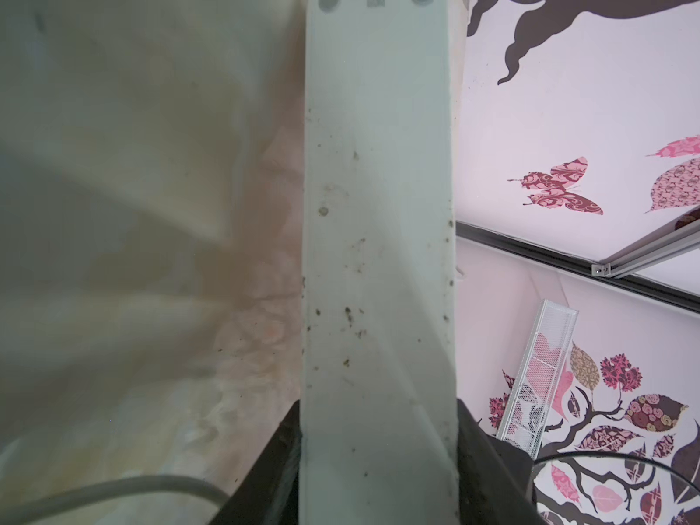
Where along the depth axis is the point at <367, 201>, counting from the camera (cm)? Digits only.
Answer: 7.3
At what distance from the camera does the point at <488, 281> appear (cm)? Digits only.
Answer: 80.0
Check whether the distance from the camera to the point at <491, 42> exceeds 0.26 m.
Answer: yes
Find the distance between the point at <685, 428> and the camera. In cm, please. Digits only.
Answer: 60.0
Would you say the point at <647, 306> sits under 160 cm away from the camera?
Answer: yes
